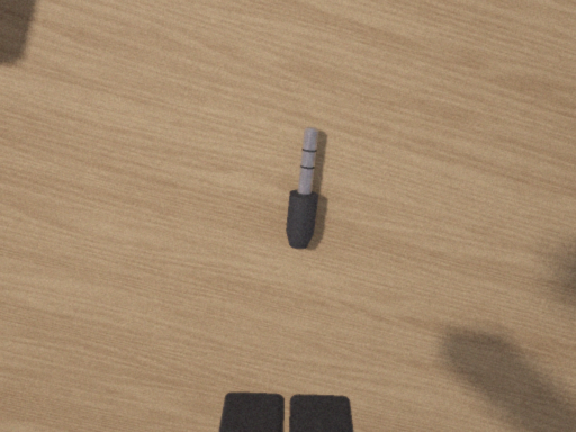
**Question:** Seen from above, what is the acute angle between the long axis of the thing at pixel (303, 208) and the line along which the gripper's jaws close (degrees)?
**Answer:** Roughly 86°

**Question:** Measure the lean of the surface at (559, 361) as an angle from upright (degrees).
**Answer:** Roughly 90°

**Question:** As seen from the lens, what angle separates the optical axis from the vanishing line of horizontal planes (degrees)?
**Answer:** Roughly 69°

